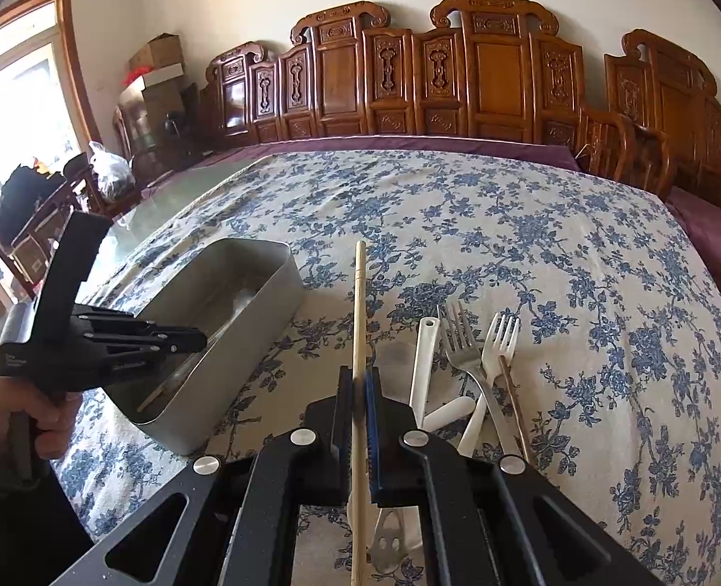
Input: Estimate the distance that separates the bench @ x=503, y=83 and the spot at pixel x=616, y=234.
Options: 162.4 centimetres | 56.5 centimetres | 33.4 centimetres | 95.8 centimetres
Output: 95.8 centimetres
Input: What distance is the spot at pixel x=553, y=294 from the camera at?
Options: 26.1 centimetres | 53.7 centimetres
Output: 26.1 centimetres
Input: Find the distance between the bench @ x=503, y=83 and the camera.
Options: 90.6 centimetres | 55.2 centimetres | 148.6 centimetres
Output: 90.6 centimetres
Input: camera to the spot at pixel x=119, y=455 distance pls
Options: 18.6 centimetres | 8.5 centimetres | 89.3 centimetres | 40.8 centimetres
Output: 18.6 centimetres
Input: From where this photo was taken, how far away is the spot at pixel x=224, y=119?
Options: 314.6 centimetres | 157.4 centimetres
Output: 157.4 centimetres
